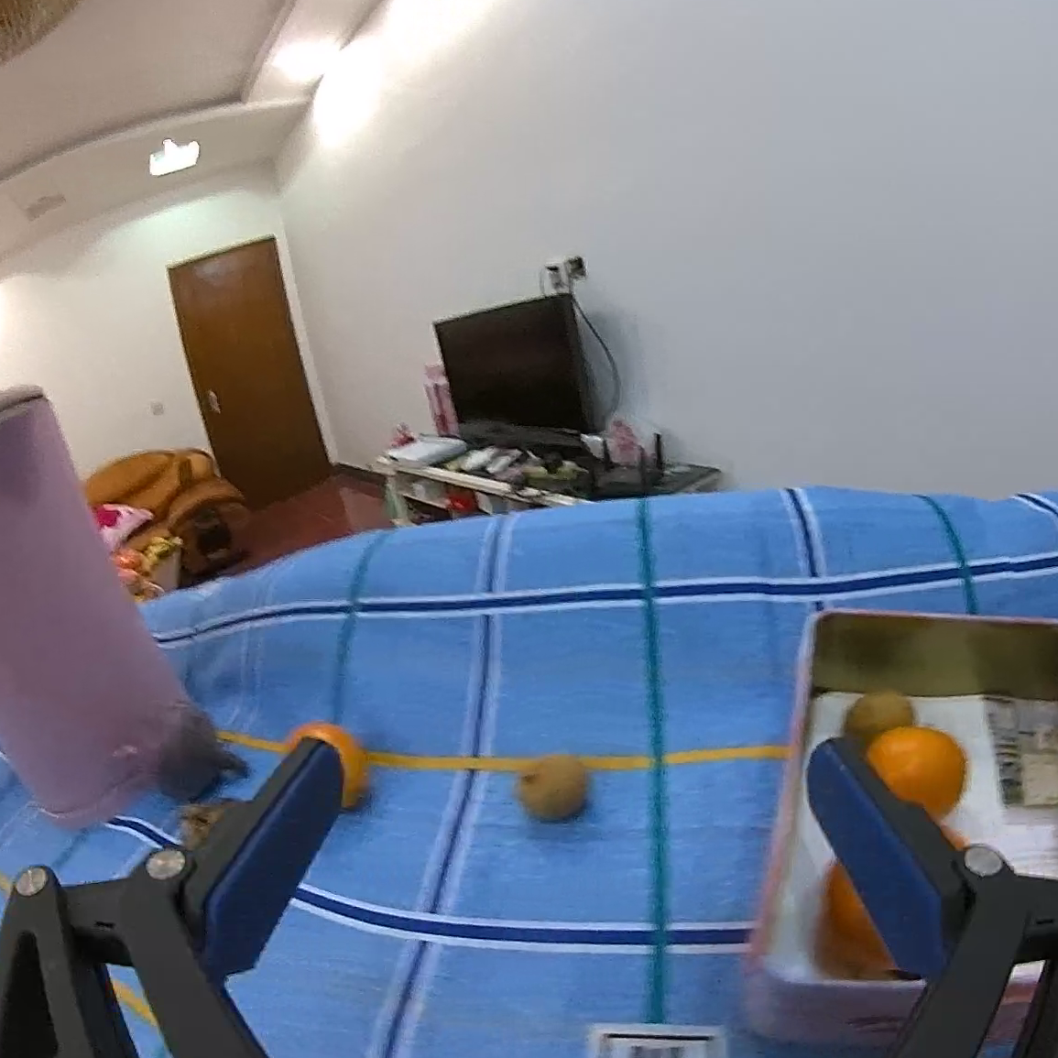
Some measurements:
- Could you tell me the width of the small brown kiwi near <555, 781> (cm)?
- 2.7 cm
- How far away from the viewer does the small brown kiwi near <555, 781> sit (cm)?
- 19.5 cm
